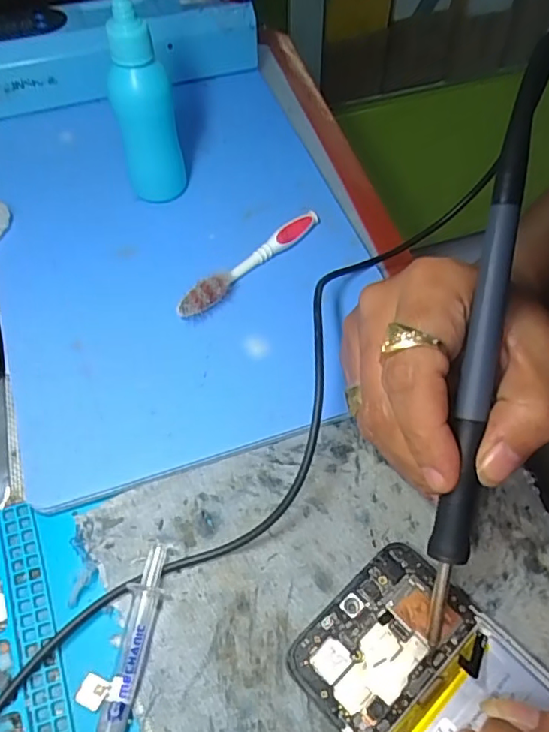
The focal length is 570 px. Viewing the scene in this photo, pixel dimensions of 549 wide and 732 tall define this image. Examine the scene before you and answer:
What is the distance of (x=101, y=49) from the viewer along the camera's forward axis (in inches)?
15.63

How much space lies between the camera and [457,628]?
8.78 inches

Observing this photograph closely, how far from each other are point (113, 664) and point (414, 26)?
106.5 cm

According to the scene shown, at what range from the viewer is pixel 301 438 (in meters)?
0.275

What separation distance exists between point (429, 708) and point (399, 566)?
0.180 ft

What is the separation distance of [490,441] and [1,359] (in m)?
0.247

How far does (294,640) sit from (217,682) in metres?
0.035

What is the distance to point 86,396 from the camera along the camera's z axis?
289 mm

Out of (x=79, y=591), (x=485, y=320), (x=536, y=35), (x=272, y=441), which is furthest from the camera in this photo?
(x=536, y=35)

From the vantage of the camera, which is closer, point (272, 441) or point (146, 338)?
point (272, 441)

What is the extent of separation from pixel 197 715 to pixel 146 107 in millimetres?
293

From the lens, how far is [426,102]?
1082mm

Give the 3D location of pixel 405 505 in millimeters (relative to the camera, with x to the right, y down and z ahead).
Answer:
(62, 66, 259)

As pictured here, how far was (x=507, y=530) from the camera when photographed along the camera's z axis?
0.823 ft

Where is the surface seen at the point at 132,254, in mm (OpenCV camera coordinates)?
(-84, -66, 346)

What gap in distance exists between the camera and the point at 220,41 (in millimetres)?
424

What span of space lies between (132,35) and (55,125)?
14.5 cm

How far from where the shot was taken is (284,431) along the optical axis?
273 millimetres

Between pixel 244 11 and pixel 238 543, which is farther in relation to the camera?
pixel 244 11

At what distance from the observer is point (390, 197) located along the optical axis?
1.185m

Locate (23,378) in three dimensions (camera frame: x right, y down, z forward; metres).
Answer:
(-0.129, 0.007, 0.296)

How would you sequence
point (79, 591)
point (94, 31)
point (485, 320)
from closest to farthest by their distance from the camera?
point (485, 320) → point (79, 591) → point (94, 31)

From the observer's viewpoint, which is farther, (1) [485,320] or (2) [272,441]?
(2) [272,441]
